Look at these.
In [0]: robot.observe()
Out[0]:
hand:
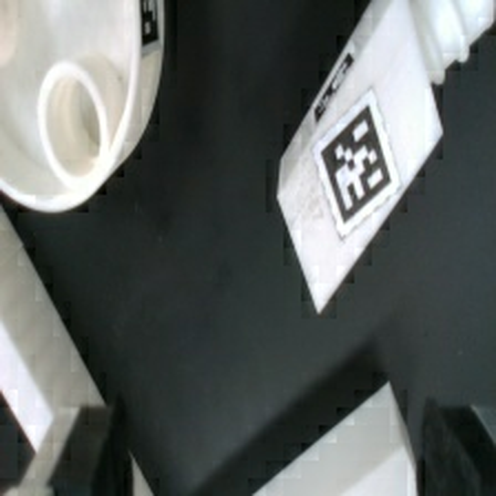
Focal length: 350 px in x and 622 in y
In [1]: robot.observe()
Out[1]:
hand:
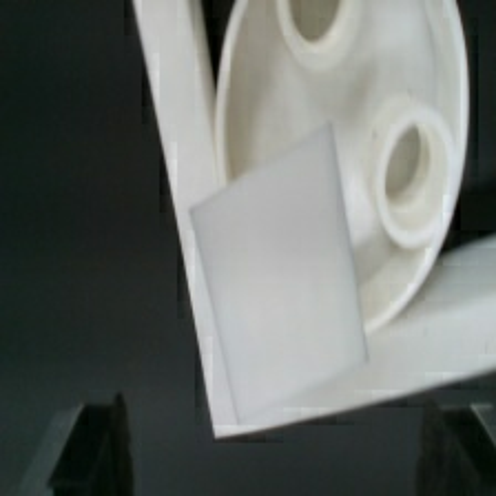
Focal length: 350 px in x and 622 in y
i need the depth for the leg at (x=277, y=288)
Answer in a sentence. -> The leg at (x=277, y=288) has a depth from the camera of 8.6 centimetres.
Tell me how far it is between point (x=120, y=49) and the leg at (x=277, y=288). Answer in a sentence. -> Measured in 3D, the distance from point (x=120, y=49) to the leg at (x=277, y=288) is 12.2 centimetres.
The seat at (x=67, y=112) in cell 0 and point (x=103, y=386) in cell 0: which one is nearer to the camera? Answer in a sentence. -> Between point (x=103, y=386) in cell 0 and the seat at (x=67, y=112) in cell 0, the nearer to the camera turns out to be the seat at (x=67, y=112) in cell 0.
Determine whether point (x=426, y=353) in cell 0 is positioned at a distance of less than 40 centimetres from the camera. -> yes
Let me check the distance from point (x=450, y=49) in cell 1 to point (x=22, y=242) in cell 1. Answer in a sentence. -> distance from point (x=450, y=49) in cell 1 to point (x=22, y=242) in cell 1 is roughly 21.3 centimetres
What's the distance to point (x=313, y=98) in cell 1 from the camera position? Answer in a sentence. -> Looking through the camera, point (x=313, y=98) in cell 1 is about 16.1 centimetres away.
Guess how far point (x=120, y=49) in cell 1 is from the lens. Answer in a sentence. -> Point (x=120, y=49) in cell 1 has a depth from the camera of 16.8 centimetres.
